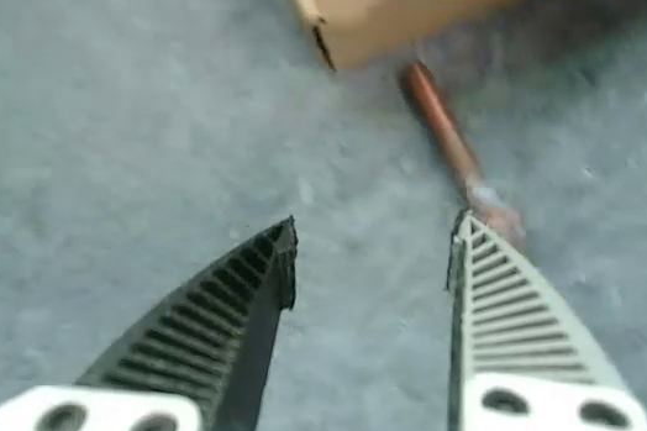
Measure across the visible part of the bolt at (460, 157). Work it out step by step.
Physical size ≈ 7.6 cm
Edges: (406, 70), (516, 246)
Size in the image = √((516 - 406)² + (246 - 70)²) = 208 px
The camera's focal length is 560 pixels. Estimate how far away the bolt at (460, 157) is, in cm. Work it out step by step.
Distance from the camera = focal length · physical size / size in the image = 560 · 7.6 / 208 = 20.5 cm
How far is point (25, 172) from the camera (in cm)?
23.9
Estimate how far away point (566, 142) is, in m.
0.202
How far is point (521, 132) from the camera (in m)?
0.205
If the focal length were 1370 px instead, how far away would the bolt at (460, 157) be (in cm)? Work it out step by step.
Distance from the camera = focal length · physical size / size in the image = 1370 · 7.6 / 208 = 50.1 cm
